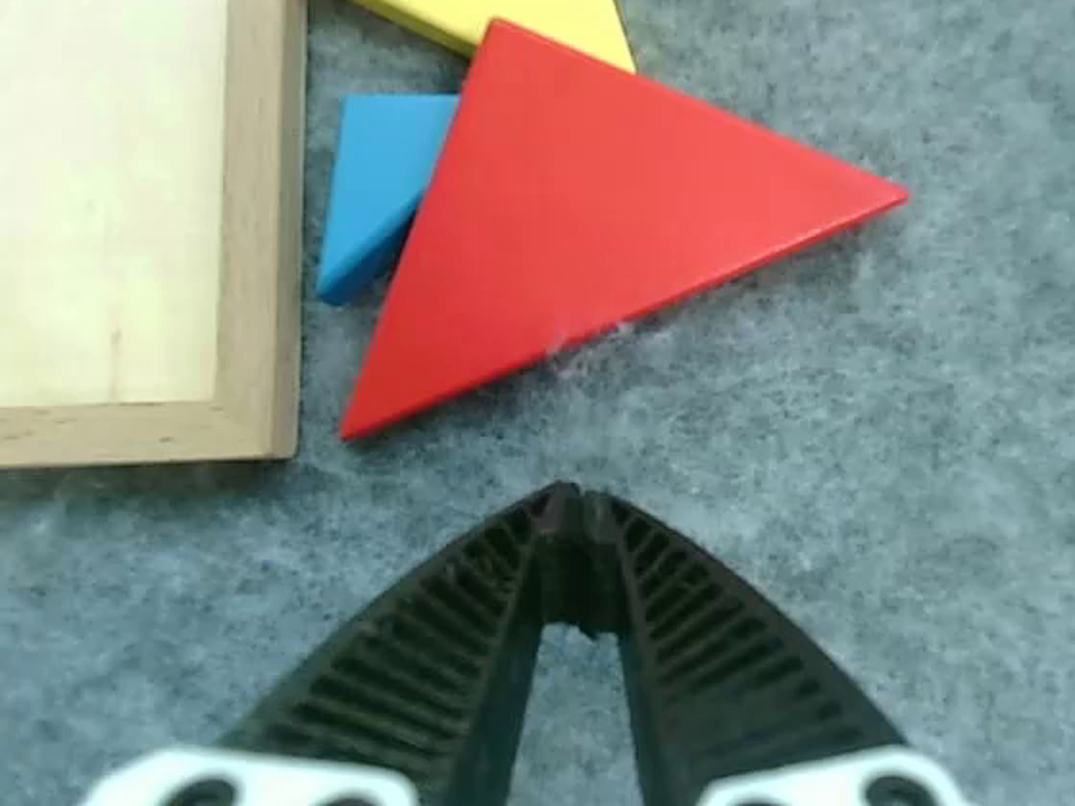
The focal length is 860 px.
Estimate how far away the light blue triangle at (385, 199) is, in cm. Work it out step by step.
Physical span: about 3.0 cm
Edge pixels: (373, 280), (401, 96)
Span in the image = sqrt((401 - 373)^2 + (280 - 96)^2) = 186 px
Depth = focal length * physical span / span in the image = 860 * 3.0 / 186 = 13.9 cm
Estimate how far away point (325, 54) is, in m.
0.151
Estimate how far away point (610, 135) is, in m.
0.127
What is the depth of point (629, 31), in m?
0.147
